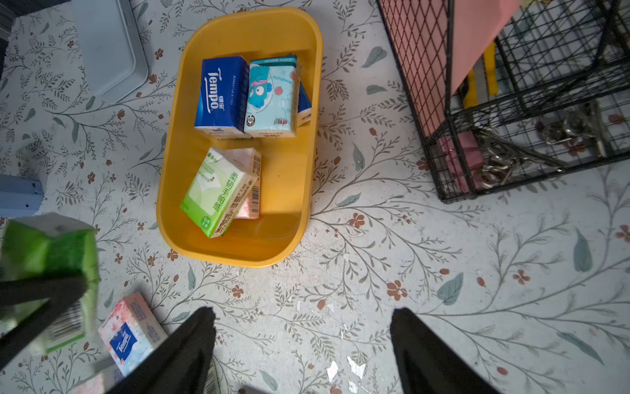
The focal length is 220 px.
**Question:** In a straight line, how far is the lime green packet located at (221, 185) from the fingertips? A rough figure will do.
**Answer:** about 6in

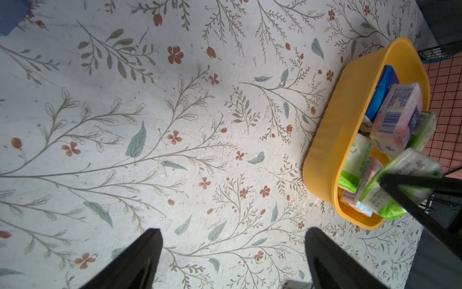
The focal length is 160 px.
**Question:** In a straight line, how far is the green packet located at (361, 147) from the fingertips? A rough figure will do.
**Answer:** about 9in

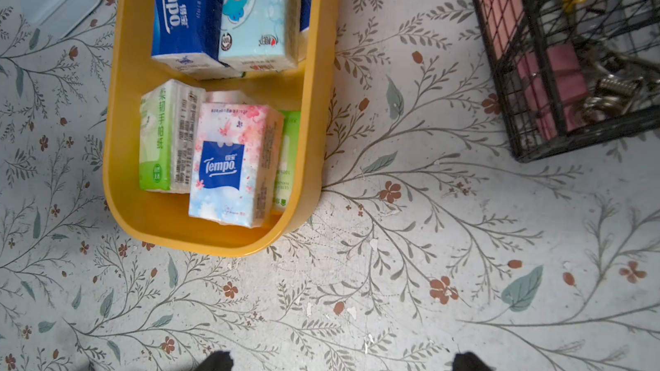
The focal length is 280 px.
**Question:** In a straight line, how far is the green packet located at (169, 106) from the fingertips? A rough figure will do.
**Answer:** about 8in

